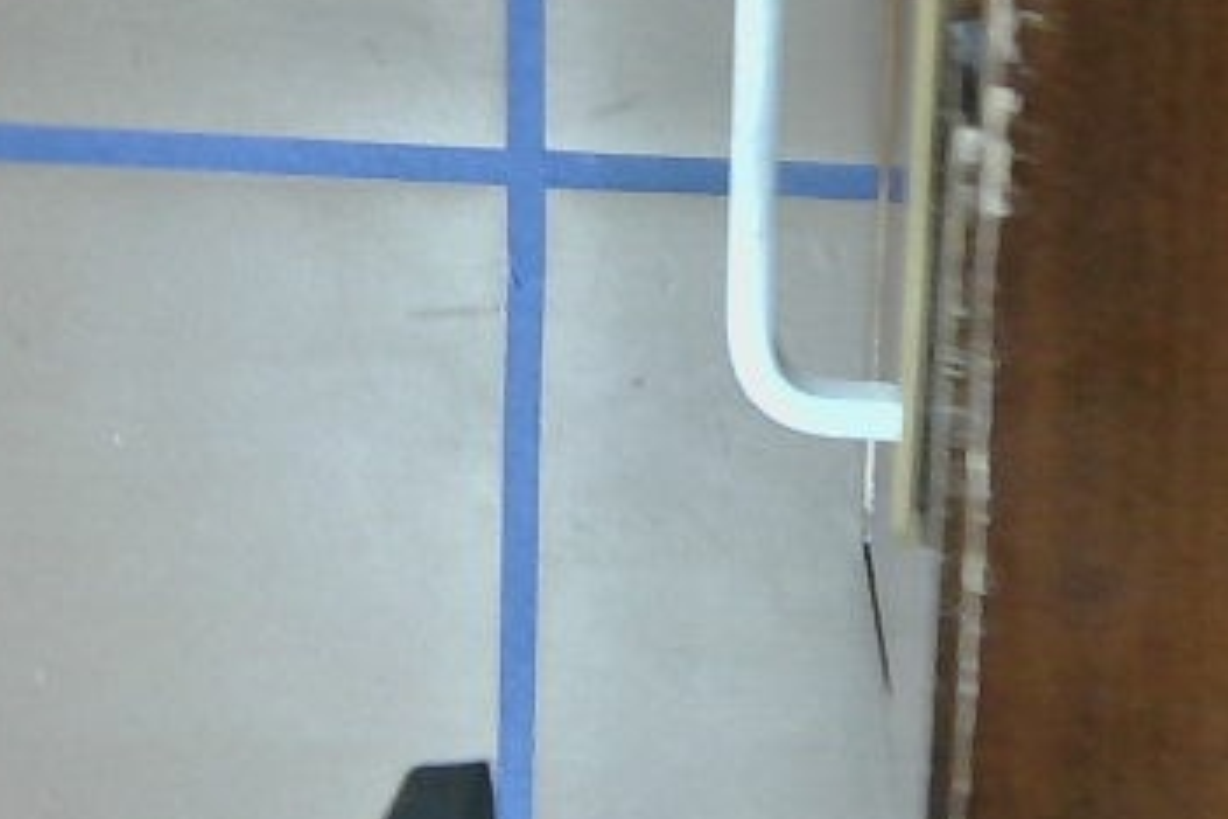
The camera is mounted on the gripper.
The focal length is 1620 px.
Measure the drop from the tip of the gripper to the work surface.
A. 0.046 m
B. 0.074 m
B
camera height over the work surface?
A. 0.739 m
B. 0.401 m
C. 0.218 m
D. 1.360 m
C
